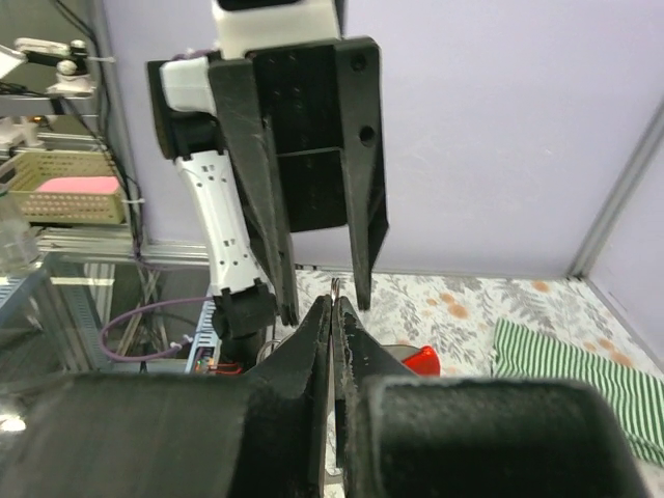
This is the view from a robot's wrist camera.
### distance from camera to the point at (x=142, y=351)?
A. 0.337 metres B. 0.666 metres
B

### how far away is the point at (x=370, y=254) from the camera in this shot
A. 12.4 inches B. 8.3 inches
B

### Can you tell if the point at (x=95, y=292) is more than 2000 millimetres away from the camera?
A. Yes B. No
B

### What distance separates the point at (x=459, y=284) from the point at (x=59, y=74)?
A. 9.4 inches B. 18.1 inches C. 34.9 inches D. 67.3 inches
D

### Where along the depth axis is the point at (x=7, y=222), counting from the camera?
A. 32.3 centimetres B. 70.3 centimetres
B

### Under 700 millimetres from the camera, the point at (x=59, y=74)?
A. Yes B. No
B

